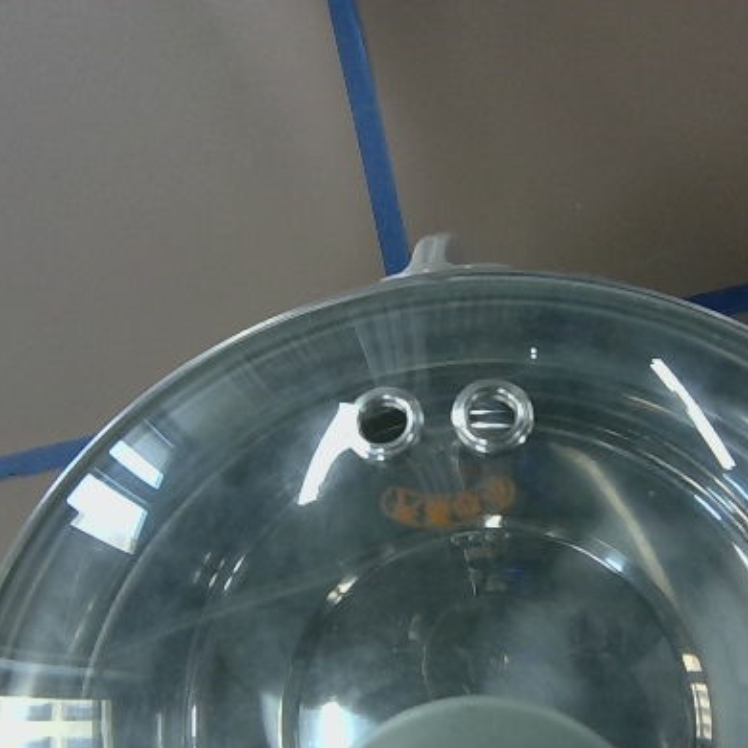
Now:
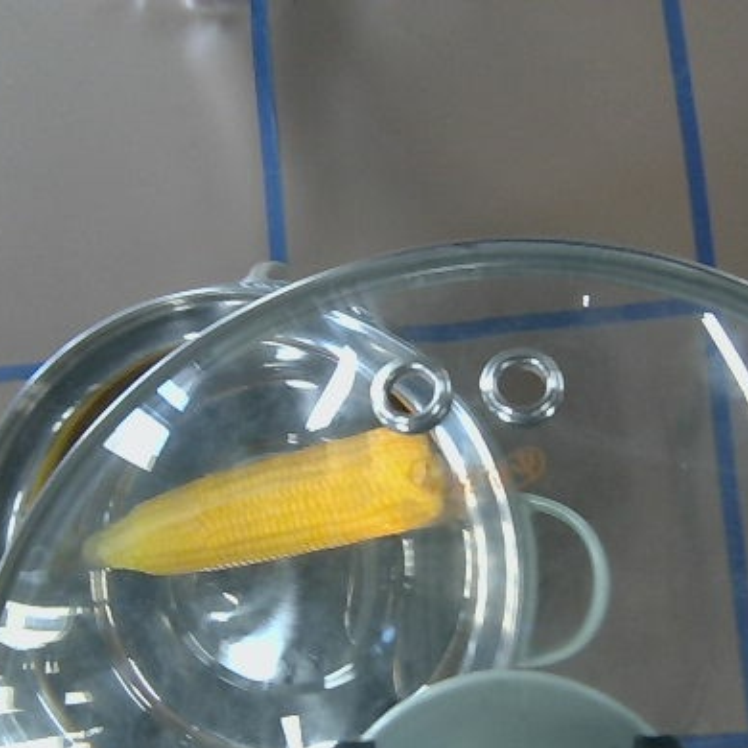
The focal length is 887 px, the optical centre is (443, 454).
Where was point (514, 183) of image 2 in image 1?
[747, 76]
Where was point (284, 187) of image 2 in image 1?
[387, 129]
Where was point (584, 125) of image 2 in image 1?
out of view
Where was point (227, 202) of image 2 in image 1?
[301, 164]
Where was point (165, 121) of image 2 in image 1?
[190, 55]
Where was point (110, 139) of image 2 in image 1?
[108, 92]
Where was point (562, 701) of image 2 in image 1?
moved
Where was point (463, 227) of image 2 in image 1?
[676, 154]
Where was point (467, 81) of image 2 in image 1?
out of view
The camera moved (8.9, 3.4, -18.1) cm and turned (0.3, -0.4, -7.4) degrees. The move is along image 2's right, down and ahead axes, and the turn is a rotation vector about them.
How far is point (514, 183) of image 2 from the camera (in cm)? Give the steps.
Match in image 1: (747, 76)
Lens distortion: small
Corrected for the turn = (747, 76) rotated by (-0.3, 0.4, 7.4) degrees = (799, 123)
Disparity in x = 799 - 514 = 285 px
Pixels from centre = 799 - 443 = 356 px
Depth = (focal length · move right - pixels from centre · move ahead) / disparity = (887 · 8.9 - 356 · (-18.1)) / 285 = (7894.3 - (-6443.6)) / 285 = 14337.9 / 285 = 50.3 cm
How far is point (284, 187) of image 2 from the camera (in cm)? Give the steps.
Match in image 1: (387, 129)
Lens distortion: small
Corrected for the turn = (387, 129) rotated by (-0.3, 0.4, 7.4) degrees = (435, 130)
Disparity in x = 435 - 284 = 151 px
Pixels from centre = 435 - 443 = -8 px
Depth = (focal length · move right - pixels from centre · move ahead) / disparity = (887 · 8.9 - (-8) · (-18.1)) / 151 = (7894.3 - 144.8) / 151 = 7749.5 / 151 = 51.3 cm
